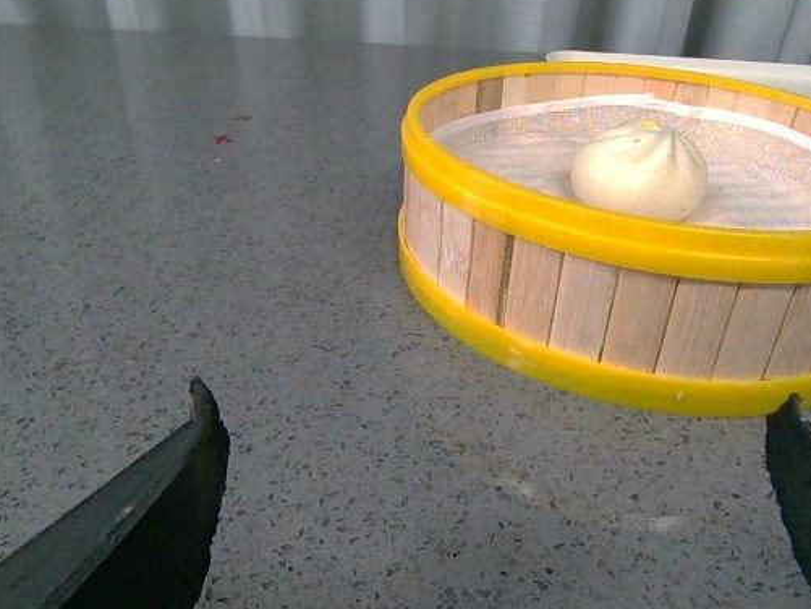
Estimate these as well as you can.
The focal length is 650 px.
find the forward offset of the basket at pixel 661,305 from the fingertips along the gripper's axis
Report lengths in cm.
Something like 9.3 cm.

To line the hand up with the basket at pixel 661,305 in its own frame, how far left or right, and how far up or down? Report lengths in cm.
Go 6.1 cm right and 3.2 cm down.

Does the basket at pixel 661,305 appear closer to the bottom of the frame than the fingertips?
No.

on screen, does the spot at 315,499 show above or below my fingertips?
In the image, the spot at 315,499 is below the fingertips.

